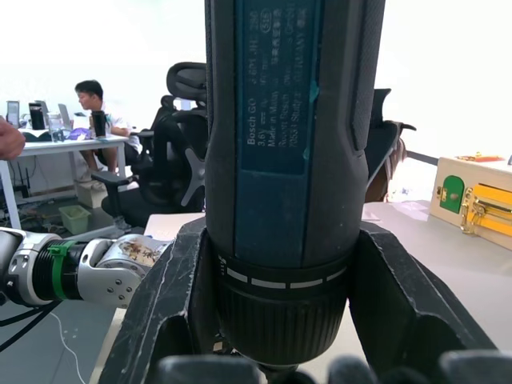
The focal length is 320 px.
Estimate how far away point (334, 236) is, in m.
0.07
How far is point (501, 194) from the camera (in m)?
0.55
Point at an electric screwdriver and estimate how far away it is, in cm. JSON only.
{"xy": [292, 63], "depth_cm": 5.8}
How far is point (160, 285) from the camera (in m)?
0.06
